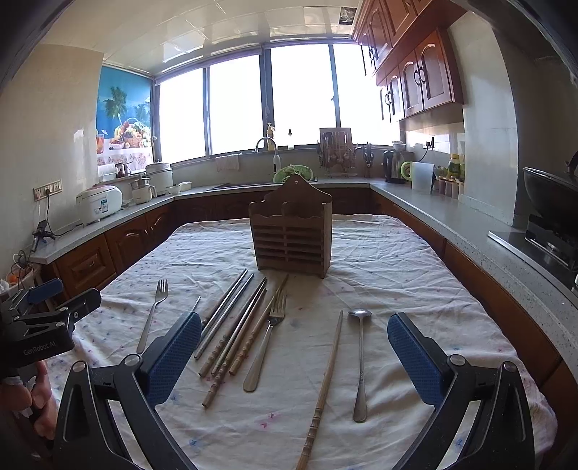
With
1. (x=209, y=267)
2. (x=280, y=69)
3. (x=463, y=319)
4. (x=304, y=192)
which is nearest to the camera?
(x=463, y=319)

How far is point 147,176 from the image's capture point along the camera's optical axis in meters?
1.603

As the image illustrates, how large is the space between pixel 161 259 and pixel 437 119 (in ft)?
5.220

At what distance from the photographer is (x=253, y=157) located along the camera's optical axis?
6.126 ft

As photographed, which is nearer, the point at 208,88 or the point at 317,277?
the point at 317,277

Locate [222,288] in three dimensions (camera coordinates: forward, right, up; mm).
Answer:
(398, -132, -76)

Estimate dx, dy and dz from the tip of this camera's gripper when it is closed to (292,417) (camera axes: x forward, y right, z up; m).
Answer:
(0.040, -0.002, -0.126)

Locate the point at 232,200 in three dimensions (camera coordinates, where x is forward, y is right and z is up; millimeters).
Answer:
(1483, -423, 329)

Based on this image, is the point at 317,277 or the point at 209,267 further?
the point at 209,267

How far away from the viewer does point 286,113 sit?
6.135 ft

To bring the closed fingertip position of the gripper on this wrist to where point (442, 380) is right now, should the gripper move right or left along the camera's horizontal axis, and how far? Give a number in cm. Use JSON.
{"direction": "right", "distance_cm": 5.0}

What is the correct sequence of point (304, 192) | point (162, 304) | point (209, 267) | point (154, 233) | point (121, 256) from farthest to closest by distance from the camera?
point (154, 233), point (121, 256), point (209, 267), point (304, 192), point (162, 304)

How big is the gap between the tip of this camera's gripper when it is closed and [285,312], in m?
0.209

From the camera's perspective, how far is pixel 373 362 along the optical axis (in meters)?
0.222

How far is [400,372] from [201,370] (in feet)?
0.758

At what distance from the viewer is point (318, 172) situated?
1.803 metres

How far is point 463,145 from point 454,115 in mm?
200

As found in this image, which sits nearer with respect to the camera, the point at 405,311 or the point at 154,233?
the point at 405,311

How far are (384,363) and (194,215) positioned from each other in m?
1.625

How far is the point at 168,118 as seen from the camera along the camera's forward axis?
1937mm

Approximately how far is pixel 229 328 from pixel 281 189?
288 mm

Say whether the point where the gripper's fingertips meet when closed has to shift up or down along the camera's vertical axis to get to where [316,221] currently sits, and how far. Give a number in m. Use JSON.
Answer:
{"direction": "up", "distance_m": 0.083}

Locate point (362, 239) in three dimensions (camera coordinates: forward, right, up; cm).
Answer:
(58.0, 18.5, 2.3)

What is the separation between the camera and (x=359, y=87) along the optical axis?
1.690 meters

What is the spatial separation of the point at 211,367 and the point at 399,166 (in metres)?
1.532

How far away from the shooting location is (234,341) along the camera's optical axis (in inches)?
10.66

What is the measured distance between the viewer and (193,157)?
2.101 m
